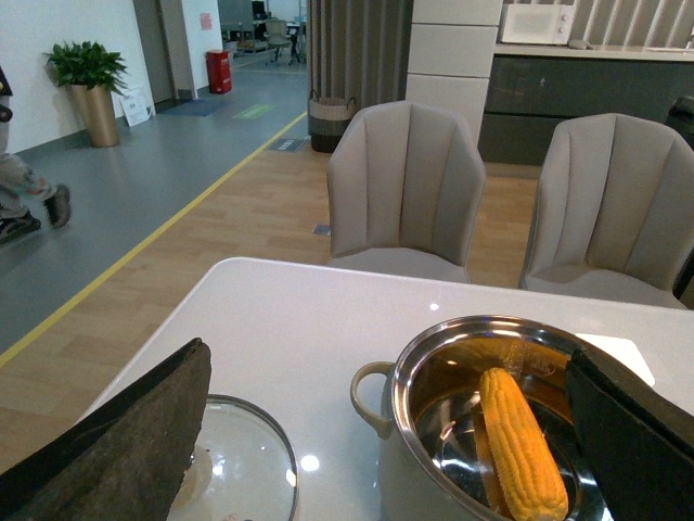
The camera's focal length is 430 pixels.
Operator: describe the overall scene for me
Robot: A white table in an office-like space, with a metal pot and a round glass lid on it, and dark gripper fingers at the lower edges of the view. Padded seats stand on the far side, in front of a counter area. Further back there's a walkway with a yellow floor line, a potted plant and someone's legs at the left edge.
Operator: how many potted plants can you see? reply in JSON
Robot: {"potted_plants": 1}
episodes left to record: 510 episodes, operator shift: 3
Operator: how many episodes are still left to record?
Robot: There are 510 episodes left to record.
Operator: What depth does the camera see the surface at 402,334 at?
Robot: Along the camera's viewing axis, the surface at 402,334 is 2.2 ft out.
